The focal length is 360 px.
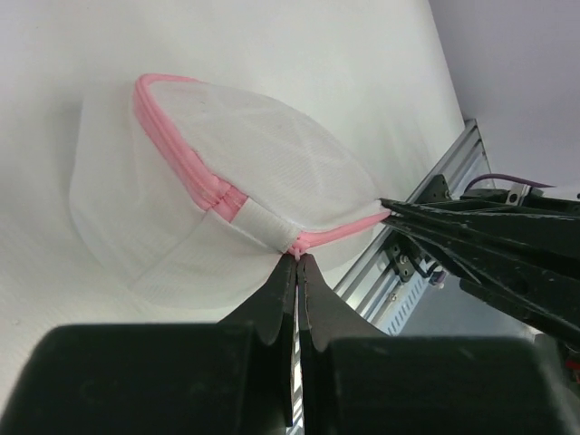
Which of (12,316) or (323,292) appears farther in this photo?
(12,316)

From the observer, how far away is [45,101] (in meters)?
0.22

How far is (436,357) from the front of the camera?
32 mm

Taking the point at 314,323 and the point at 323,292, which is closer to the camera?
the point at 314,323

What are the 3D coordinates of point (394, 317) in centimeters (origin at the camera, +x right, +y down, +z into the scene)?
(13.4, 13.3, 47.3)

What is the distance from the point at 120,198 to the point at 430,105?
514mm

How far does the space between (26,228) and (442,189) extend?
0.54 metres

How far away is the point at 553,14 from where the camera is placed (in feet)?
1.79

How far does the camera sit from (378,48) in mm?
483

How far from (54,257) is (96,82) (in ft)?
0.40

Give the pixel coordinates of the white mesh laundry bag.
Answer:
(273,172)

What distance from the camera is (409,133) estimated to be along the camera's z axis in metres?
0.53

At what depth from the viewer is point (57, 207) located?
22.3 centimetres

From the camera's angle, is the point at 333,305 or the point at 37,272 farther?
the point at 37,272

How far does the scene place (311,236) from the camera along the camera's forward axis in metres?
0.16

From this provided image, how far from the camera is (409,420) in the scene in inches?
1.13

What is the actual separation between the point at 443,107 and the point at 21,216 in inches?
24.38

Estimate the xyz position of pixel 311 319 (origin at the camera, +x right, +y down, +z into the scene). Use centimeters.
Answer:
(0.4, 2.3, 8.0)
